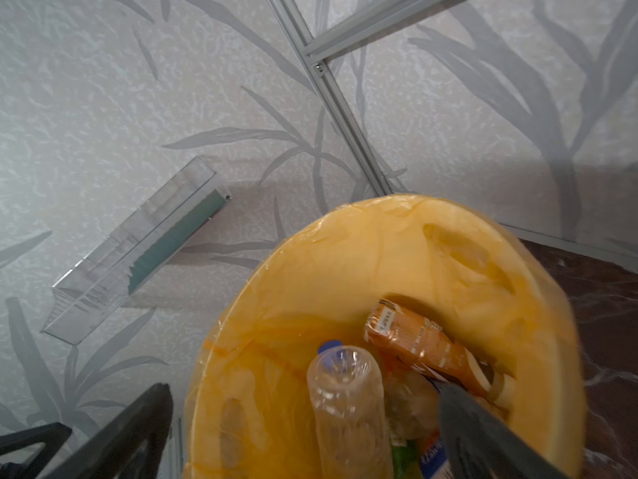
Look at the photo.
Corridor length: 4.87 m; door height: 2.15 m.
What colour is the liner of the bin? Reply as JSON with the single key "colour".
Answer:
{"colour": "yellow"}
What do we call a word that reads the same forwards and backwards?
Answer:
A word that reads the same in both directions is called a palindrome.
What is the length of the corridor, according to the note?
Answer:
4.87 m
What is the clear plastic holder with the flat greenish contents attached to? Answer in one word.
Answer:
Wall
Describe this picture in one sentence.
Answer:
A gripper is held over a lined bin containing empty bottles and other rubbish, beside a wall patterned with grey leaves that has a clear plastic holder on it.
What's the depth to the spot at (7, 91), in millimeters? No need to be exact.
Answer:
376 mm
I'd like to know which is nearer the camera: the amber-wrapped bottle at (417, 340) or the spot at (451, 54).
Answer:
the amber-wrapped bottle at (417, 340)
